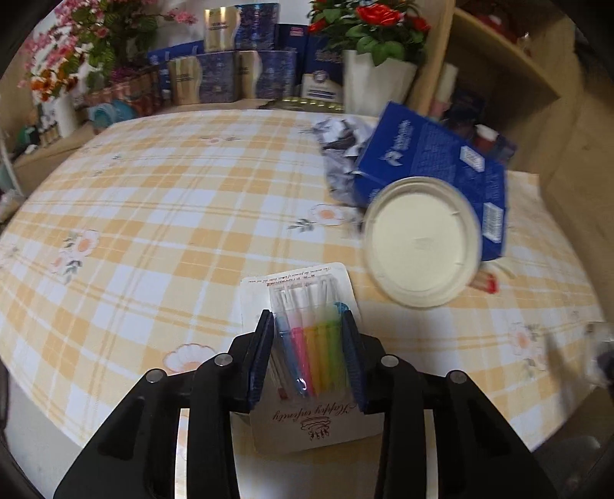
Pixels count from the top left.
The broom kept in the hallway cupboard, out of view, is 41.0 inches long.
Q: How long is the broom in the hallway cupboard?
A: 41.0 inches
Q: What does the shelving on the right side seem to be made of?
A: Wood
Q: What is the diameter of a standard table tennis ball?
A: A standard table tennis ball is 40 millimetres across.
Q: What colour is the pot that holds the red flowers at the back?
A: The pot is white.
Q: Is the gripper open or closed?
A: Open, fingers apart
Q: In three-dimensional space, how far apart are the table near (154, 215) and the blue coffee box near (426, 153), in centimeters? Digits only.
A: 25.5
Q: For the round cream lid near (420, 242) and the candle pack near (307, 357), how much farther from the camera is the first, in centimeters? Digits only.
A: 4.9
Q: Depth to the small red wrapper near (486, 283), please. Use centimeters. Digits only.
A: 17.1
